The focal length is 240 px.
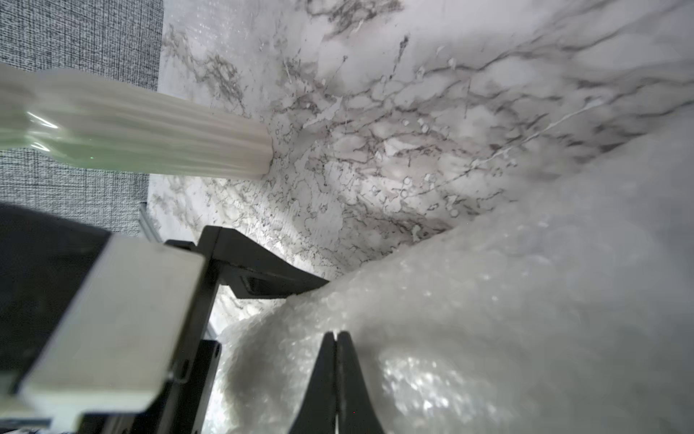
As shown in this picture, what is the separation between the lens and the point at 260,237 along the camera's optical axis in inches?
11.04

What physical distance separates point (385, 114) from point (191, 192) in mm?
377

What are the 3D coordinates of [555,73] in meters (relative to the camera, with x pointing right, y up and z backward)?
(0.103, 0.061, -0.115)

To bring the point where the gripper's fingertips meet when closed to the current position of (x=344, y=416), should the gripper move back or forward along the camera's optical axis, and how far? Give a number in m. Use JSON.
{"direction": "back", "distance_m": 0.036}

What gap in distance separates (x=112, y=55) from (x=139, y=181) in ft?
0.83

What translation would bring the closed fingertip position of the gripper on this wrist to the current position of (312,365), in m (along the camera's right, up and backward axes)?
(-0.013, -0.019, -0.023)

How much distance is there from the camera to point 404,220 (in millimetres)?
165

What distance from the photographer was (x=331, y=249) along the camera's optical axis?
0.687 ft

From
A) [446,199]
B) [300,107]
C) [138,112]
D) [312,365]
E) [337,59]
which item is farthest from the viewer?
[300,107]

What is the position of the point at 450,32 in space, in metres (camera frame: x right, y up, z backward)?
(0.067, 0.099, -0.145)

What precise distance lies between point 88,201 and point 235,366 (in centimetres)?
65.8

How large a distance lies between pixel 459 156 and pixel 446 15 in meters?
0.08

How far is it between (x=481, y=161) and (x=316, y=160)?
0.13 meters

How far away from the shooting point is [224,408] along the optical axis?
139 millimetres

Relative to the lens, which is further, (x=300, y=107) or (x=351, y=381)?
(x=300, y=107)

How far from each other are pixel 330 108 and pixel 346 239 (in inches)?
4.12

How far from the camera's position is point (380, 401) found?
94mm

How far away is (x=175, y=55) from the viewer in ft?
1.50

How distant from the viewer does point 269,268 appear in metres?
0.14

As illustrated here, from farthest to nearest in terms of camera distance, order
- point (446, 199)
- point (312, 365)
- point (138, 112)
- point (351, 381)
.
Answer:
point (138, 112) > point (446, 199) > point (312, 365) > point (351, 381)

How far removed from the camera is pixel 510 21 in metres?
0.13

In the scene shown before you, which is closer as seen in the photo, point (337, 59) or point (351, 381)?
point (351, 381)

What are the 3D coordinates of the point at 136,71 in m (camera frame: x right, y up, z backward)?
(-0.438, 0.281, -0.527)

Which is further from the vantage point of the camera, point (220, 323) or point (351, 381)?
point (220, 323)

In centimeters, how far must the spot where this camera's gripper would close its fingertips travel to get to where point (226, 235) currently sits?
8.2

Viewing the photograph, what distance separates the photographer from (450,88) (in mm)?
145

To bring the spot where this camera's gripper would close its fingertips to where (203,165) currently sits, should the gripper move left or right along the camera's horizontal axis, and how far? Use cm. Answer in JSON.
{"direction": "left", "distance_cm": 11.8}
